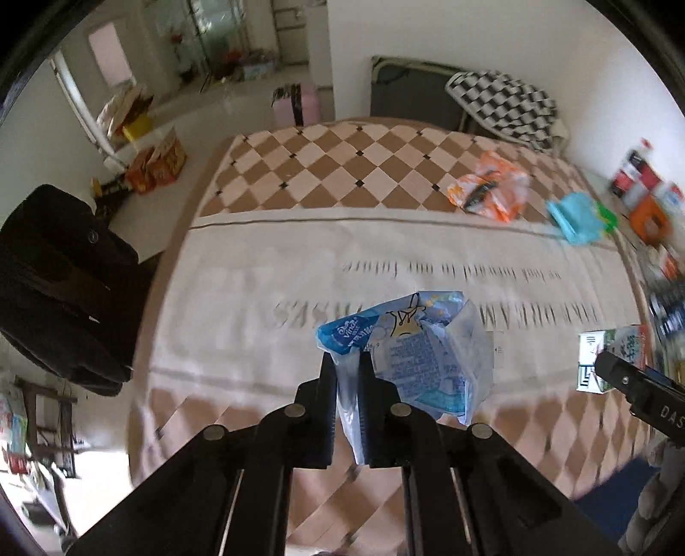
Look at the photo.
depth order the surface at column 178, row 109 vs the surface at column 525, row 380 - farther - the surface at column 178, row 109
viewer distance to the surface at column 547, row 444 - 19 centimetres
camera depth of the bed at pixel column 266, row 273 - 30 centimetres
